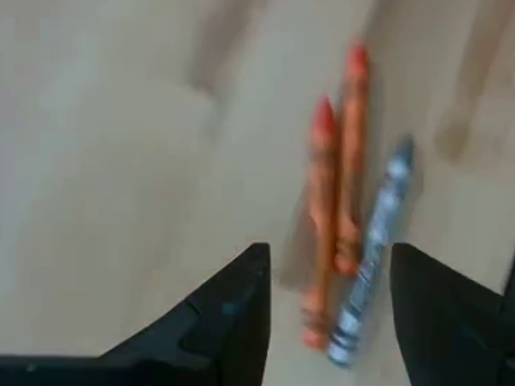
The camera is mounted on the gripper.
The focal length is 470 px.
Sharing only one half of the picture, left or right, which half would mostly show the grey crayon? Right
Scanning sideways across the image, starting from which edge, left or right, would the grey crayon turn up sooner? Right
